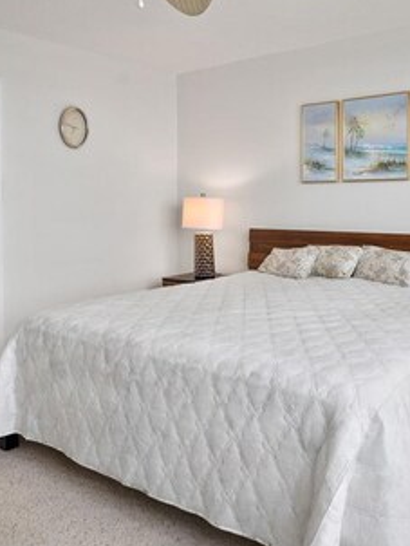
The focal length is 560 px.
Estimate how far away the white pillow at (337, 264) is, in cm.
380.3
